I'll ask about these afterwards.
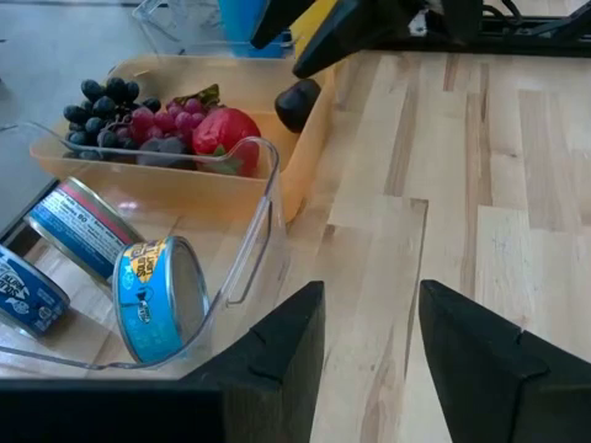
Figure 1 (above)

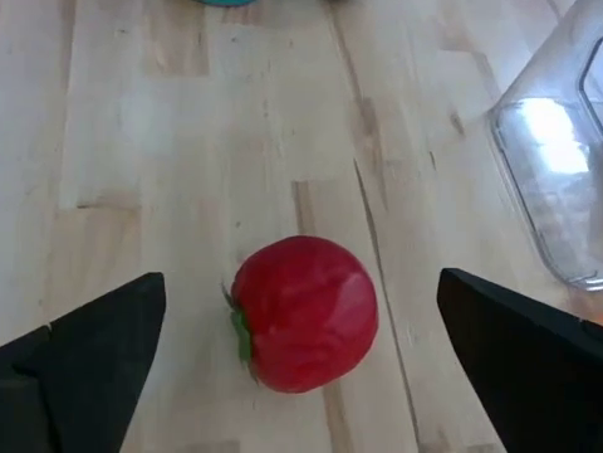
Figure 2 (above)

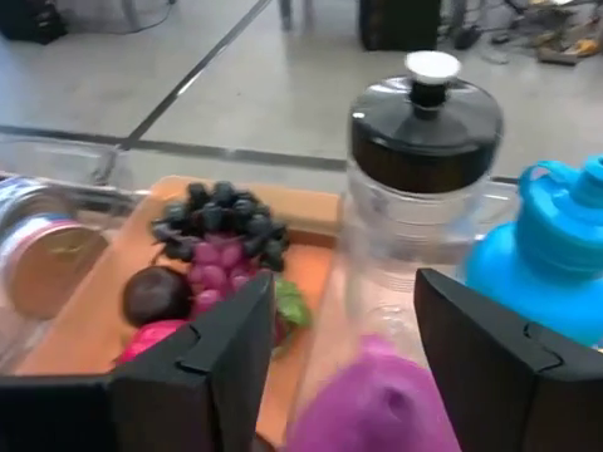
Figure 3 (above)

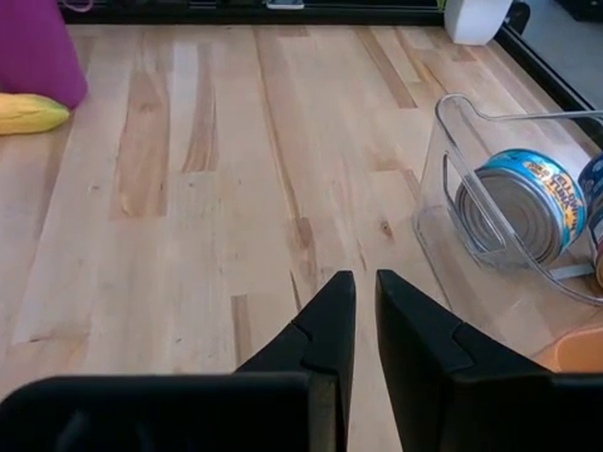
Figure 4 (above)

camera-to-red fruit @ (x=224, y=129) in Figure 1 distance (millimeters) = 384
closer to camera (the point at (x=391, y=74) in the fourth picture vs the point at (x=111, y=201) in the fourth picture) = point at (x=111, y=201) in the fourth picture
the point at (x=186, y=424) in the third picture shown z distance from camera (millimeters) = 51
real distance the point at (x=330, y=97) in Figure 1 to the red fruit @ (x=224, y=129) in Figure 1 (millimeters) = 120
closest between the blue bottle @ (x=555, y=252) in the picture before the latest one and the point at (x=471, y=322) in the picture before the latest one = point at (x=471, y=322) in the picture before the latest one
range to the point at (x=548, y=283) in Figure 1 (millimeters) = 286
